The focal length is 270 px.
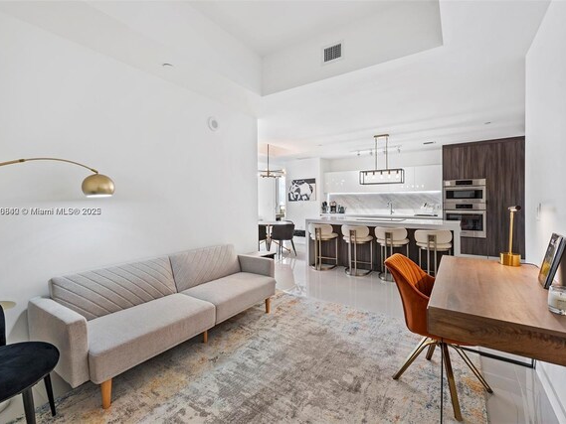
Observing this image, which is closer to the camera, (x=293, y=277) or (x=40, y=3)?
(x=40, y=3)

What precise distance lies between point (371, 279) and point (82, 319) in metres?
4.12

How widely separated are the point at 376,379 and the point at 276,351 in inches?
36.1

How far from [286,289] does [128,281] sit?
2350mm

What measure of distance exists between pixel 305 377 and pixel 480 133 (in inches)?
233

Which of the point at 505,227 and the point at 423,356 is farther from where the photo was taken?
the point at 505,227

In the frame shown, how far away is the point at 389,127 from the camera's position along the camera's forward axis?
5116 millimetres

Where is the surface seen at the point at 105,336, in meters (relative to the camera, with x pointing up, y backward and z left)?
(-0.91, -2.04, 1.29)

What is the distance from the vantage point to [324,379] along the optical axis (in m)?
2.16

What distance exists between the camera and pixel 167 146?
3224mm

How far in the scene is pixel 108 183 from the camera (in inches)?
89.3

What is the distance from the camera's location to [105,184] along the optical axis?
2.25 meters

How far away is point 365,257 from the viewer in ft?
17.7

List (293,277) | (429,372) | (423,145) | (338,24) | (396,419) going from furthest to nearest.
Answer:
(423,145), (293,277), (338,24), (429,372), (396,419)

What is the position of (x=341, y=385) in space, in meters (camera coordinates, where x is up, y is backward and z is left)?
(-1.34, -2.09, -0.45)

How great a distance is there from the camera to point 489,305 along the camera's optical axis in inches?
55.2

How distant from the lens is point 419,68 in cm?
282

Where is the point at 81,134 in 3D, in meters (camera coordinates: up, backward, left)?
(0.69, -2.50, 1.80)

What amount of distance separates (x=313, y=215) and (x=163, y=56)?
21.4 feet

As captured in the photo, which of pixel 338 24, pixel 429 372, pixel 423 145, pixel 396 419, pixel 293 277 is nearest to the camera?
pixel 396 419

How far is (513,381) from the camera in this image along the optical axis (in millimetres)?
2084

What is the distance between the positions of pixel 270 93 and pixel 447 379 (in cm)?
343

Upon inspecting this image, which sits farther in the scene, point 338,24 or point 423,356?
point 338,24
